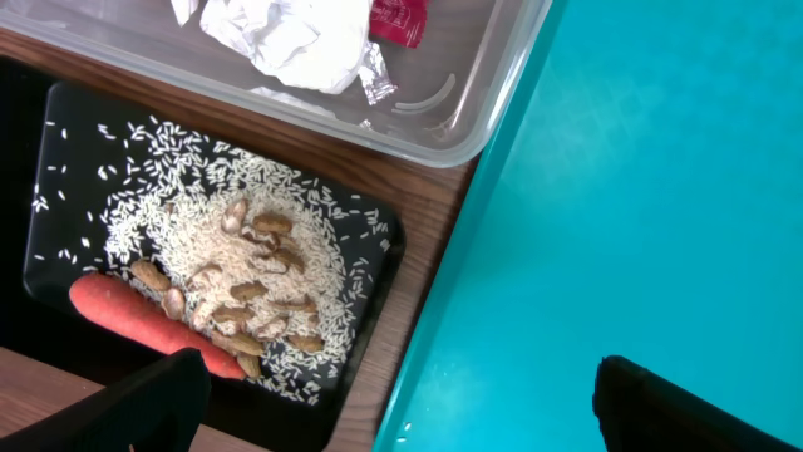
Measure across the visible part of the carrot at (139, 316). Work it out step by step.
Actual size ≈ 12.5 cm
Edge pixels: (72, 285), (238, 362)
Size in pixels = √((238 − 72)² + (362 − 285)²) = 183 px
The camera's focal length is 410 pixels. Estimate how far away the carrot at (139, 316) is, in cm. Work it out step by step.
Depth = focal length × actual size ÷ size in pixels = 410 × 12.5 ÷ 183 = 28.0 cm
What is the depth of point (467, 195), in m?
0.256
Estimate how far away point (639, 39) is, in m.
0.231
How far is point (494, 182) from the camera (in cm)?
25.7
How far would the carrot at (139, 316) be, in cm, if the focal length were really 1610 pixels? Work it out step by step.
Depth = focal length × actual size ÷ size in pixels = 1610 × 12.5 ÷ 183 = 110.0 cm
